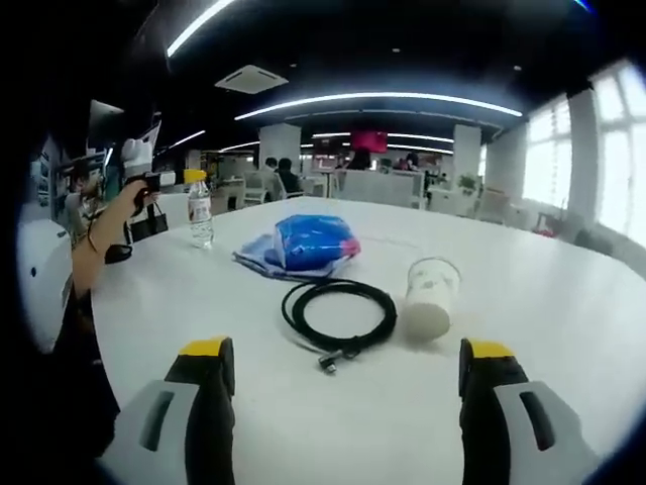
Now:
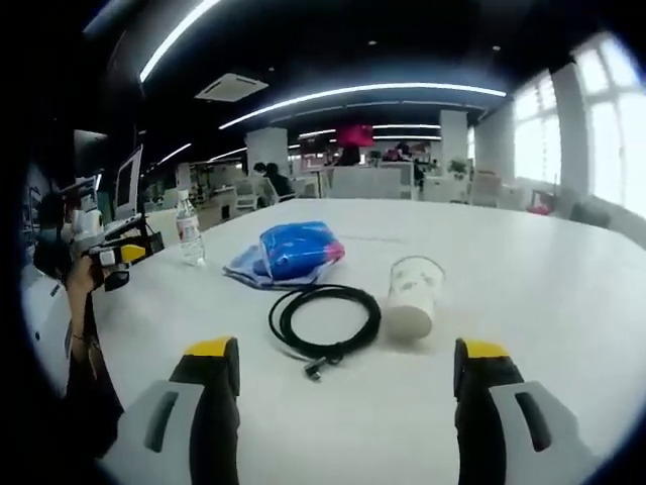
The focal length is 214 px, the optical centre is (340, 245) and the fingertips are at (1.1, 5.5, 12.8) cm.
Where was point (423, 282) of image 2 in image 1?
[442, 283]
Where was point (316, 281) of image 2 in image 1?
[331, 275]
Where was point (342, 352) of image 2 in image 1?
[359, 346]
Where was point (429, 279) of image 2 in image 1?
[448, 280]
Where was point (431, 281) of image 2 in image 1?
[450, 282]
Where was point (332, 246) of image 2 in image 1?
[348, 242]
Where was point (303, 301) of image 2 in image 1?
[315, 294]
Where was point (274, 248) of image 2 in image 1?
[290, 237]
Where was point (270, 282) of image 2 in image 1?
[282, 272]
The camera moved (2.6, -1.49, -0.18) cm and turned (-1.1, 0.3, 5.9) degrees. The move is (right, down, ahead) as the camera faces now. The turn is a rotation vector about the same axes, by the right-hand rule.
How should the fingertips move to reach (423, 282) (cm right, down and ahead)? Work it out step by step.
In image 1: (442, 283)
Lens distortion: too large to triangulate
Depth by eye ≈ 21.4 cm
Right of the camera ≈ 8.8 cm
Down from the camera ≈ 3.9 cm
Offset = (right, down, depth) − fingertips = (8.8, 3.9, 21.4) − (1.1, 5.5, 12.8) = (7.7, -1.6, 8.6) cm
Between the fingers? no
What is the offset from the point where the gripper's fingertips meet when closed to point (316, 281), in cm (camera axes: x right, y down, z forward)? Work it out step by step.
In image 1: (331, 275)
Lens distortion: small
Without the rotation = (331, 275) rotated by (1.1, -0.3, -5.9) degrees = (333, 272)
Parallax in x = 333 − 316 = 17 px
Pixels from centre = 333 − 340 = -7 px
Depth = (focal length × move right − pixels from centre × move ahead) / parallax = (214 × 2.6 − (-7) × (-0.18)) / 17 = (556.4 − 1.26) / 17 = 555.14 / 17 = 32.7 cm
Right of the camera = (x − centre x) × depth / focal length = (316 − 340) × 32.7 / 214 = -3.7 cm
Down from the camera = (y − centre y) × depth / focal length = (281 − 245) × 32.7 / 214 = 5.5 cm
Offset = (right, down, depth) − fingertips = (-3.7, 5.5, 32.7) − (1.1, 5.5, 12.8) = (-4.8, 0.0, 19.9) cm
Between the fingers? no
